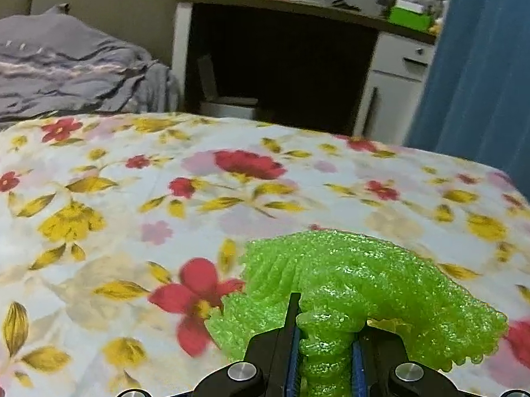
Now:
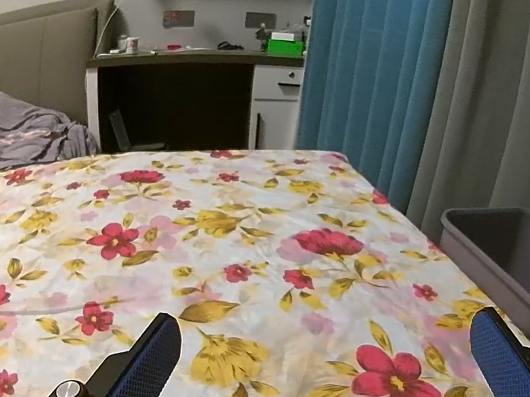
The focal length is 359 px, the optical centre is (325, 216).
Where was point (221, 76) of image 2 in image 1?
[337, 36]
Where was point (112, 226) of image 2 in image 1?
[199, 268]
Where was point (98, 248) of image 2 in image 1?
[172, 320]
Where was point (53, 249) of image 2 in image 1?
[86, 300]
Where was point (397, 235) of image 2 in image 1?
out of view
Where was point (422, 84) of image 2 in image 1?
out of view
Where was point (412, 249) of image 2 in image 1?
out of view
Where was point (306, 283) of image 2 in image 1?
out of view
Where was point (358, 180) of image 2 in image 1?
out of view
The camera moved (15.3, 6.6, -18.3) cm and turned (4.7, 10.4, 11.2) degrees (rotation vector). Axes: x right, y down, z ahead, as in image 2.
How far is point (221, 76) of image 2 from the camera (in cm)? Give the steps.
In image 1: (337, 36)
Lens distortion: too large to triangulate
Depth by eye ≈ 144.5 cm
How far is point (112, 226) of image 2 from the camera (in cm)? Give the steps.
In image 1: (199, 268)
Lens distortion: too large to triangulate
Depth by eye ≈ 41.3 cm
